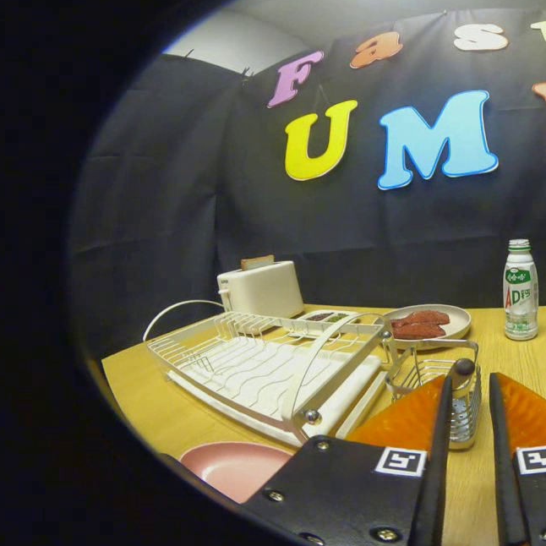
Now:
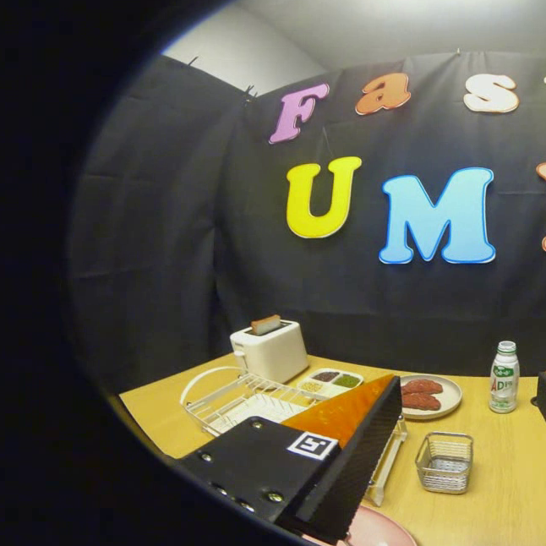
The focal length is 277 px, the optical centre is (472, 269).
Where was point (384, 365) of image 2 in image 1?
[387, 303]
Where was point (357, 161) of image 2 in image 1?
[353, 104]
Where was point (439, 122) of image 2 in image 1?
[432, 63]
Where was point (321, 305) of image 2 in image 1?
[319, 245]
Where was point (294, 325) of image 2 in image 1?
[287, 263]
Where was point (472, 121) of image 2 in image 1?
[464, 58]
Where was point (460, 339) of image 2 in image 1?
[467, 261]
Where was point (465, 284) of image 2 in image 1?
[468, 199]
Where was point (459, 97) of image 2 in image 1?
[449, 43]
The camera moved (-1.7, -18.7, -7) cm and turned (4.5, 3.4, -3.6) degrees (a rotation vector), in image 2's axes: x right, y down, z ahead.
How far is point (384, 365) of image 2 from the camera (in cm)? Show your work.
In image 1: (387, 303)
Lens distortion: too large to triangulate
Estimated depth: about 79.1 cm
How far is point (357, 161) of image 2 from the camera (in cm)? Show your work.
In image 1: (353, 104)
Lens distortion: too large to triangulate
Estimated depth: about 78.8 cm
